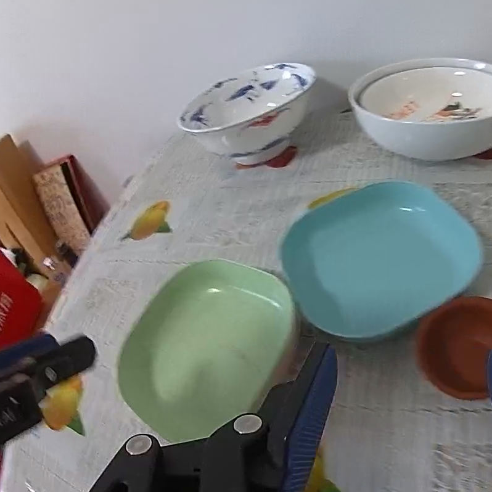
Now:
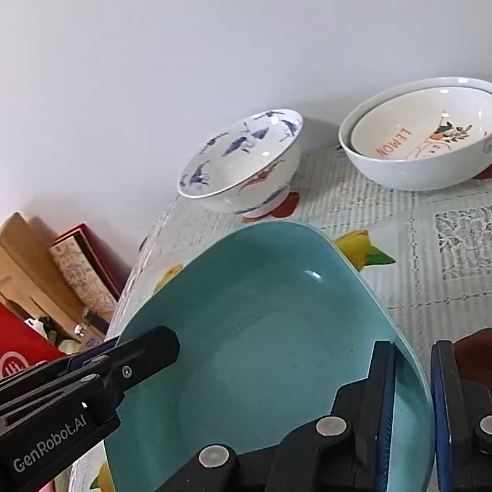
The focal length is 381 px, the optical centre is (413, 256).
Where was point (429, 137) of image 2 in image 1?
[436, 113]
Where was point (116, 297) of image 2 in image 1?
[91, 232]
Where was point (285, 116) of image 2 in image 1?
[297, 70]
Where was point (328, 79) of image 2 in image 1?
[346, 41]
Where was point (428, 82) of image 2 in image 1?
[444, 60]
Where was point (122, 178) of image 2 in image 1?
[120, 112]
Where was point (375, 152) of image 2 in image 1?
[383, 116]
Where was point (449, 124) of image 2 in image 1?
[458, 104]
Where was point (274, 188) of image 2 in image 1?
[274, 136]
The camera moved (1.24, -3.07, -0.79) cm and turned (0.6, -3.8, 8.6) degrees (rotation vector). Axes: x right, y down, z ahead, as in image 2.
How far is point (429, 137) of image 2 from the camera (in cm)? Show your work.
Match in image 1: (436, 113)
Lens distortion: too large to triangulate
Depth by eye ≈ 46.1 cm
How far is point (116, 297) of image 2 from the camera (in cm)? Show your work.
Match in image 1: (91, 232)
Lens distortion: too large to triangulate
Depth by eye ≈ 66.6 cm
